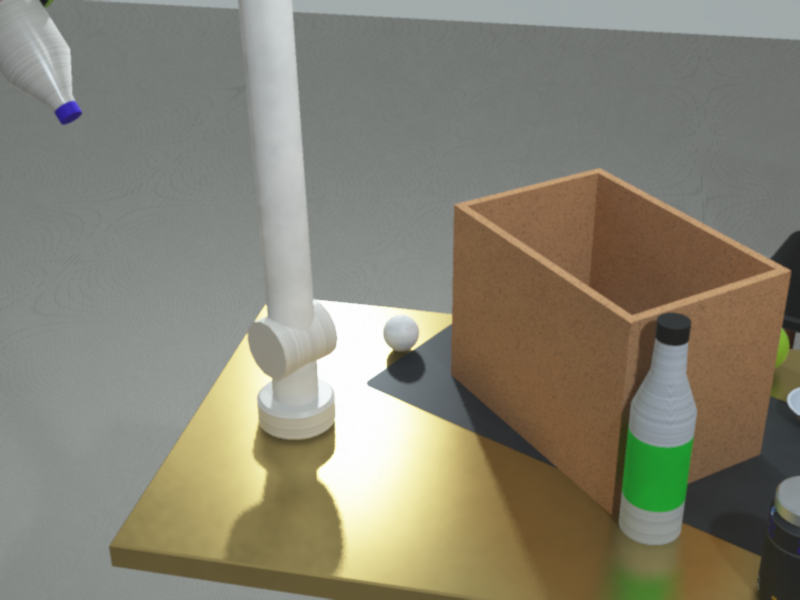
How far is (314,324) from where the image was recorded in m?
1.281

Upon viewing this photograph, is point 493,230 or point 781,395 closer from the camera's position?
point 493,230

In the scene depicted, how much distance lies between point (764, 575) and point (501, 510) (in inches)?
10.26

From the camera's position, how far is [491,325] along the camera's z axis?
1316mm

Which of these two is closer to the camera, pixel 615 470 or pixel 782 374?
pixel 615 470

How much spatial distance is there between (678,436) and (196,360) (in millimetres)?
2145

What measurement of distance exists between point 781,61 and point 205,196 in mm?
2675

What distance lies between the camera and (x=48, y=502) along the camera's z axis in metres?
2.597

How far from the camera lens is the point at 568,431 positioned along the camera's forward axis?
123.2 centimetres

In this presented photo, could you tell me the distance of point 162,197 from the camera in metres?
3.995

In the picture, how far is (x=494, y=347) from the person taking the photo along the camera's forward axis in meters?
1.322

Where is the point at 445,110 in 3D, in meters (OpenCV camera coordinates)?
(0.177, -0.737, 4.703)

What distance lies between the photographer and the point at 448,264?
11.681 ft

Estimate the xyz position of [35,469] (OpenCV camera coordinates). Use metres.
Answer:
(-0.814, 0.378, 2.700)

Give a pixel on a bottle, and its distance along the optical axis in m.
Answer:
(660, 440), 1.102 m

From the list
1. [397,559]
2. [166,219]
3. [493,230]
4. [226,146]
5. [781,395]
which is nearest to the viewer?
[397,559]

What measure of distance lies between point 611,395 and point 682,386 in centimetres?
8.0

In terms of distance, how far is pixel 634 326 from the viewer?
3.604 feet
